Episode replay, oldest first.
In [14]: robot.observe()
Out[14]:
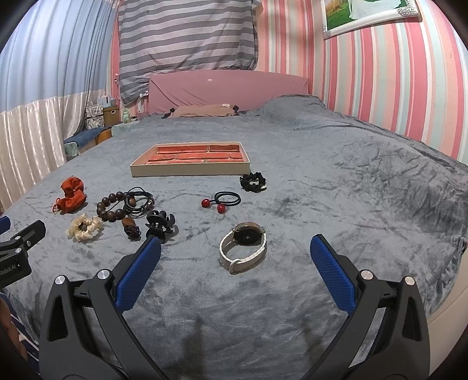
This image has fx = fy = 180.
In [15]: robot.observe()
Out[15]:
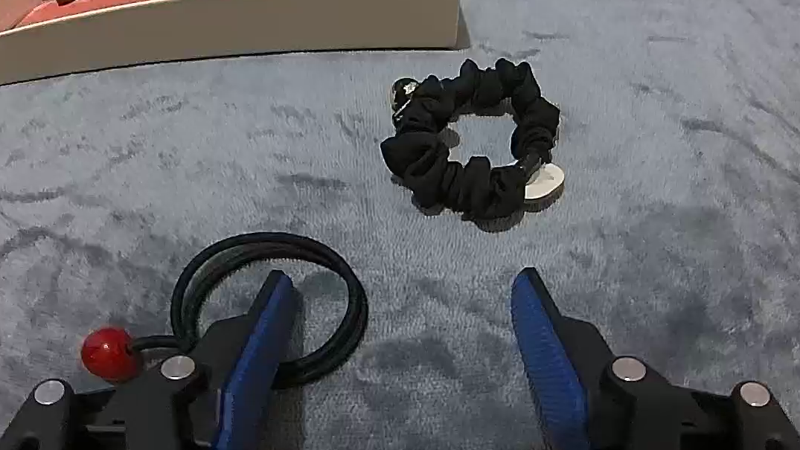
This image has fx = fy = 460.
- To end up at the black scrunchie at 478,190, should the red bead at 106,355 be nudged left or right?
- Right
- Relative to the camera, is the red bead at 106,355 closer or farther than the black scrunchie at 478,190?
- Closer
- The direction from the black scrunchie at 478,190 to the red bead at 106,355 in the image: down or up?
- Down
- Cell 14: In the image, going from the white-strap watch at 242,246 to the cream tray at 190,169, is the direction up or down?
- Up
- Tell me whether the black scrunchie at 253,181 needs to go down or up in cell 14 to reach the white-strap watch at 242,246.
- Down
